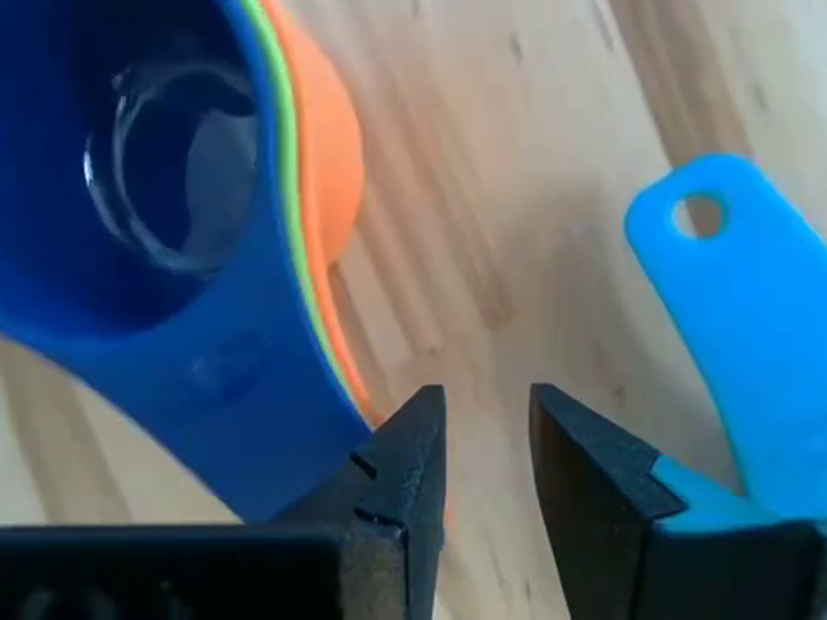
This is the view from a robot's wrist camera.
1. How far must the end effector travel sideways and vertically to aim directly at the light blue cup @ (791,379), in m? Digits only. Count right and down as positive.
0.058, -0.005
